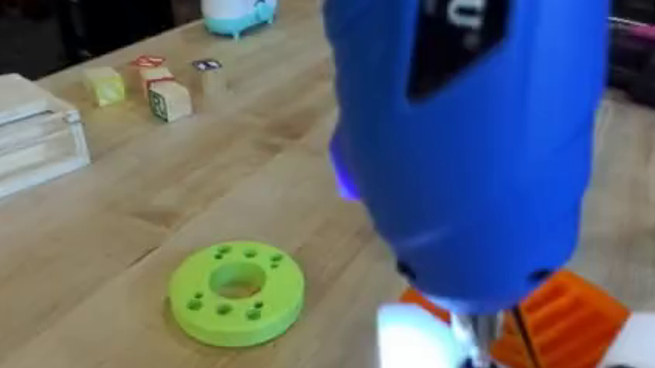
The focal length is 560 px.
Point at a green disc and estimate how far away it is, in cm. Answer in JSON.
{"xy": [238, 283], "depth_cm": 39.9}
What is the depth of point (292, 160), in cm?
54.5
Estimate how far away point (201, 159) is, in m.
0.54
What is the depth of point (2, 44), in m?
2.77
